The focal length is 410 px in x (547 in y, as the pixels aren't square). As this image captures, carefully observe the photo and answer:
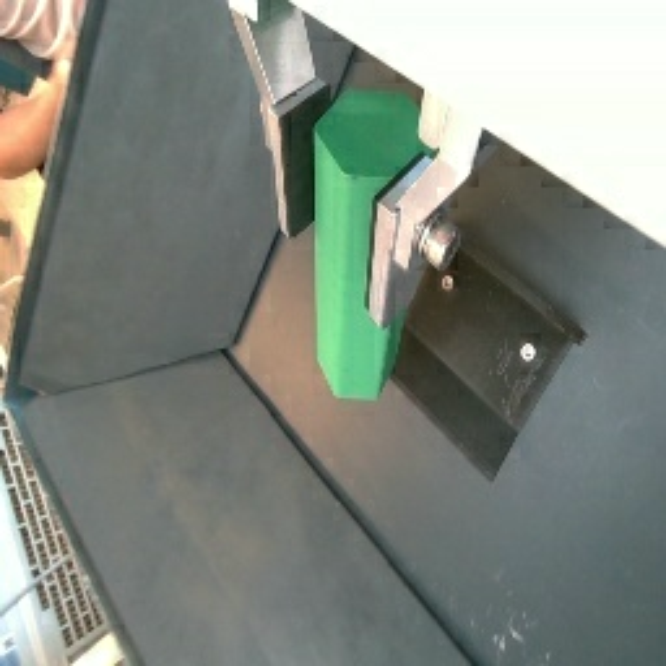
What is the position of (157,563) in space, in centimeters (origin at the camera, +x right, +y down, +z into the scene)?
(-15.9, 16.4, 38.2)

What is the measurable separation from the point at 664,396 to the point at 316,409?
0.287 m

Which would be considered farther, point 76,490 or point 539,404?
point 76,490

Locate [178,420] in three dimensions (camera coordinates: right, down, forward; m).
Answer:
(-0.162, 0.072, 0.445)

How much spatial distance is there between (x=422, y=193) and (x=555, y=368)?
259 millimetres

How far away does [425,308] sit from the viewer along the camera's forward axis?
357 millimetres

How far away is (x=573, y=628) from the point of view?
314 mm

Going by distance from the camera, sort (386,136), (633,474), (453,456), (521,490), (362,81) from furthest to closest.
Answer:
1. (362,81)
2. (453,456)
3. (521,490)
4. (633,474)
5. (386,136)

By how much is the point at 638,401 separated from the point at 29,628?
2.942 ft

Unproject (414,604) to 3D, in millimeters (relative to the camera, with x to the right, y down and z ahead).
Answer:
(81, 184, 364)

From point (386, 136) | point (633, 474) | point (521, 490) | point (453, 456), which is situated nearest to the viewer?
point (386, 136)

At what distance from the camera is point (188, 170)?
400mm

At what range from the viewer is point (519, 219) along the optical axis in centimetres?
32.4

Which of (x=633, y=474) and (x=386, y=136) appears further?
(x=633, y=474)

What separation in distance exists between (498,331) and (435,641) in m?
0.209

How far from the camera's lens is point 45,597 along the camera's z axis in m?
0.719

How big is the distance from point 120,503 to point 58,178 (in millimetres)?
248

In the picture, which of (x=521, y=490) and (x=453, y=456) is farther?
(x=453, y=456)

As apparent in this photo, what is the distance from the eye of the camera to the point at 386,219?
108 millimetres

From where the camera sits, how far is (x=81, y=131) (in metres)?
0.378

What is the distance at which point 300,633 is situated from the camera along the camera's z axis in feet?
1.168

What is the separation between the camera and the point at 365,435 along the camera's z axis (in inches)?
15.66

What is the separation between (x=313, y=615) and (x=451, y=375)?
7.93 inches
